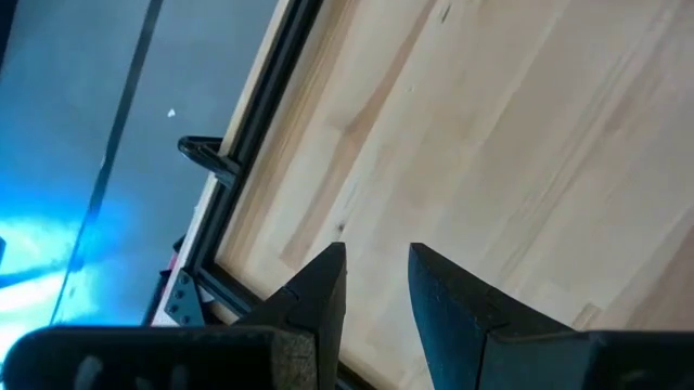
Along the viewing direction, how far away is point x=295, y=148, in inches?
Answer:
Approx. 13.4in.
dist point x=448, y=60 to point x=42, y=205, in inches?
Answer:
Approx. 98.0in.
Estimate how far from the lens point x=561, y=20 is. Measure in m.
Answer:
Approx. 0.249m.
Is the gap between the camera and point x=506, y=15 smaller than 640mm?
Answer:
Yep.
